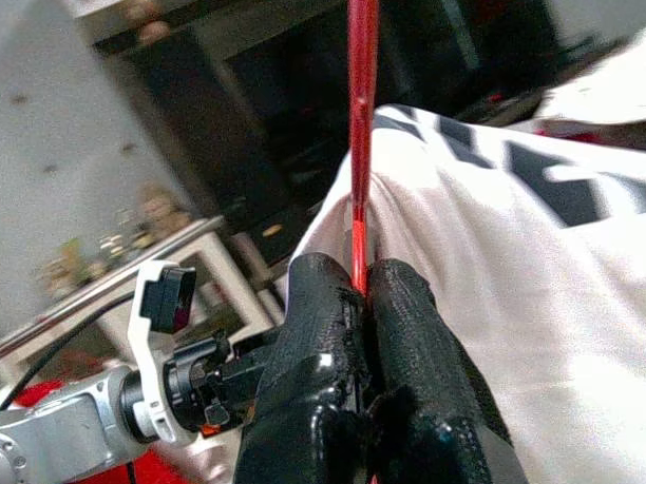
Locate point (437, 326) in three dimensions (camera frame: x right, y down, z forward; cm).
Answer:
(1.9, 1.4, 7.0)

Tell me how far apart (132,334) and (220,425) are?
8.3cm

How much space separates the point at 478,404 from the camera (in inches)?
2.38

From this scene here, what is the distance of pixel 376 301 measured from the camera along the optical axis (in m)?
0.080

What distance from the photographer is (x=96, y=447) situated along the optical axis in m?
0.271

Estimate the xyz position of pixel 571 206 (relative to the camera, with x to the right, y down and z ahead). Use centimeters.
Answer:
(8.8, -1.3, 15.0)

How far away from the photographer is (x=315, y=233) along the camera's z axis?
4.57 inches

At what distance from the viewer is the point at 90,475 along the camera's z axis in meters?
0.275

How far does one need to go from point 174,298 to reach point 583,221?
23.8 cm

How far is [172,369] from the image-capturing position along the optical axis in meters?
0.280

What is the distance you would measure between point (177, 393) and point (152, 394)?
1.5cm

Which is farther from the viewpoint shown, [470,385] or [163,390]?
[163,390]

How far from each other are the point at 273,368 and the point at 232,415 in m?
0.237

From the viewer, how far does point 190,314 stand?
11.90 inches

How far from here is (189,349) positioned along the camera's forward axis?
0.957ft

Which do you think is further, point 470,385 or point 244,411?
point 244,411

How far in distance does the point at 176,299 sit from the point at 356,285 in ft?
0.741

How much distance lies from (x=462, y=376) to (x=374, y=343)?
0.016m

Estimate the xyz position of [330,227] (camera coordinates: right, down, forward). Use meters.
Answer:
(0.002, -0.004, 0.115)

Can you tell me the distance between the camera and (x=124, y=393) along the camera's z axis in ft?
0.916
